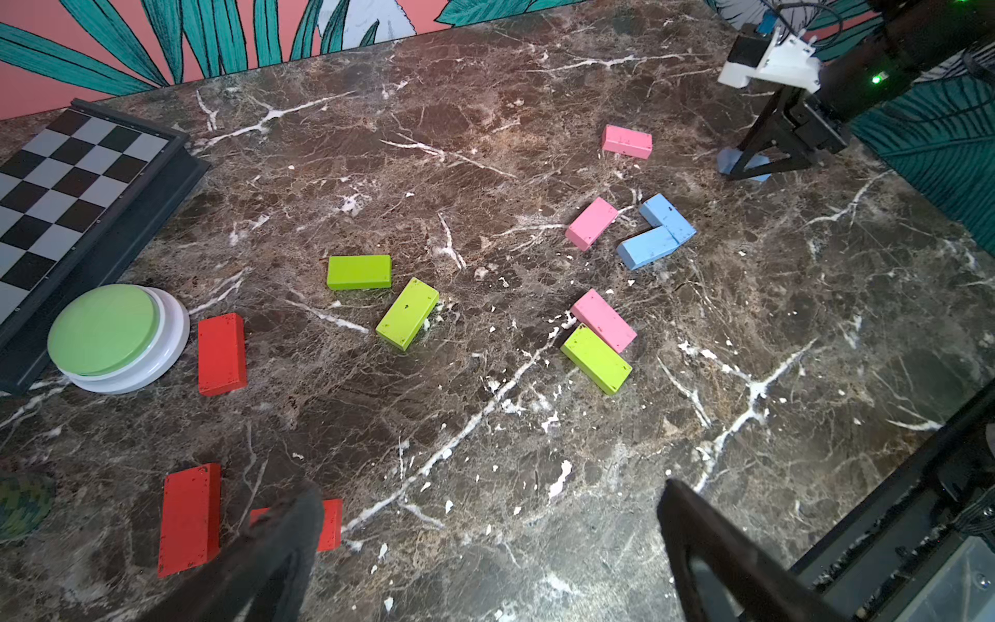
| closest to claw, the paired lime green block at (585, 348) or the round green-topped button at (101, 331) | the paired lime green block |
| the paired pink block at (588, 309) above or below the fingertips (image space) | above |
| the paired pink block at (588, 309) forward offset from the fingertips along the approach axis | 24 cm |
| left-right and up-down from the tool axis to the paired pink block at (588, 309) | right: 10 cm, down: 7 cm |
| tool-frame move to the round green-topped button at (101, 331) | left: 30 cm, down: 5 cm, forward: 17 cm |
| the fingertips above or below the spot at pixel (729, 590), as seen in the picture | above |
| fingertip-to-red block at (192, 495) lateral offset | left: 21 cm |
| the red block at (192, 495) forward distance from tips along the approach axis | 10 cm |
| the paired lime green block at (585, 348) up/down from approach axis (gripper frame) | down: 10 cm |
